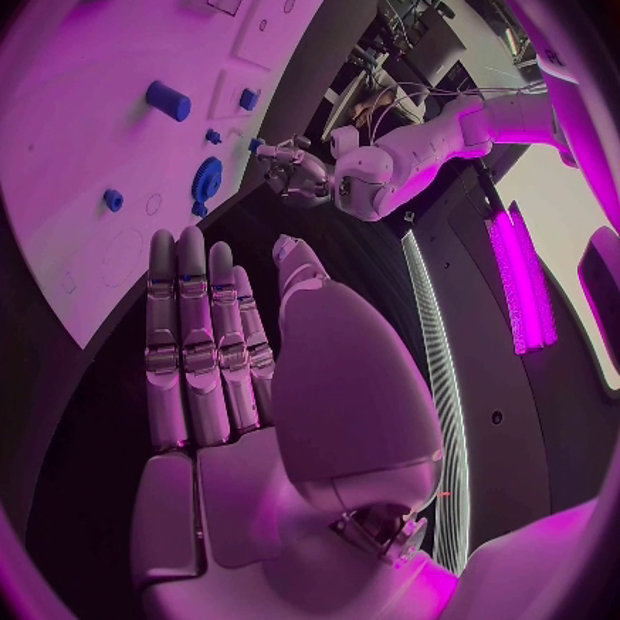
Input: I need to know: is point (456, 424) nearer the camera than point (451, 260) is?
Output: yes
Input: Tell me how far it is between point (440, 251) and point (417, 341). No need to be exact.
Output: roughly 0.9 meters
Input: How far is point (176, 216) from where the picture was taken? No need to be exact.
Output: roughly 0.2 meters
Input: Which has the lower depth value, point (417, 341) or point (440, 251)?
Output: point (417, 341)
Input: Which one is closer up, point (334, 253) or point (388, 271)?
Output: point (334, 253)
